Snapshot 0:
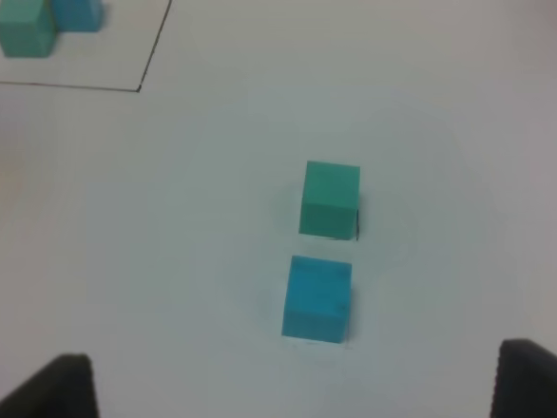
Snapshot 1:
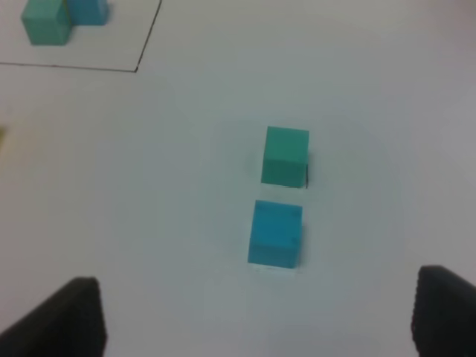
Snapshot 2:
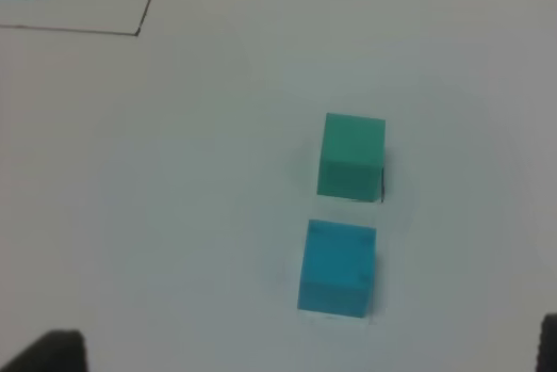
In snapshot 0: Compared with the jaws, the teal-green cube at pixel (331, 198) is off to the right.
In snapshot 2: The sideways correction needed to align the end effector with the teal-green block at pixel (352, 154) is 4.1 cm to the right.
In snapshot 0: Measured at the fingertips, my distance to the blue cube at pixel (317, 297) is 24.4 cm.
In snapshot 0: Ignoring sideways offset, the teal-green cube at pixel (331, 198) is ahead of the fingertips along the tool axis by 27.8 cm.
